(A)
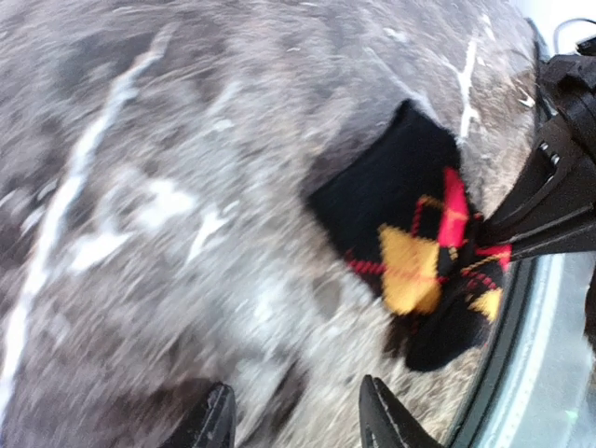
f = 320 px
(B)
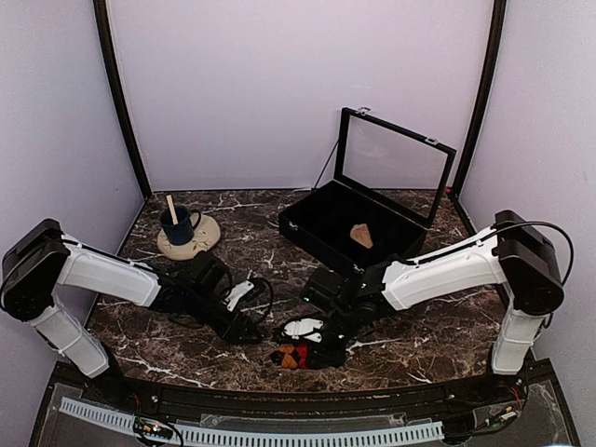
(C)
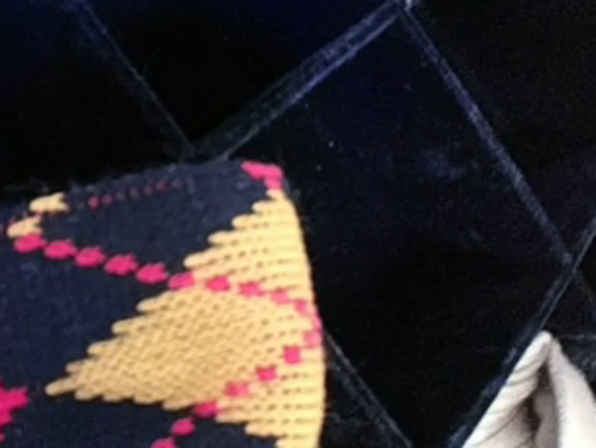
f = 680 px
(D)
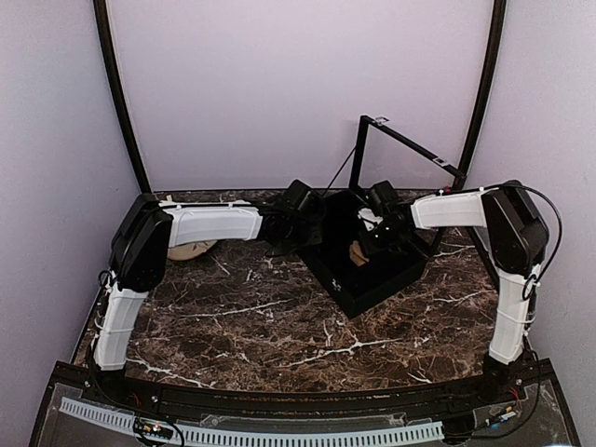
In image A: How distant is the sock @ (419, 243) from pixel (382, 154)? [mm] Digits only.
42

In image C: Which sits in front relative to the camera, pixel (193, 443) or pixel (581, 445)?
pixel (193, 443)

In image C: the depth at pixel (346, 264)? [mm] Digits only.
185

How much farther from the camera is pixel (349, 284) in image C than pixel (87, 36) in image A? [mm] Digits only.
99

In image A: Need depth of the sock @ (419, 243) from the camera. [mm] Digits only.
132

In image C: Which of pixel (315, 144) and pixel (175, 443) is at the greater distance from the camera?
pixel (315, 144)

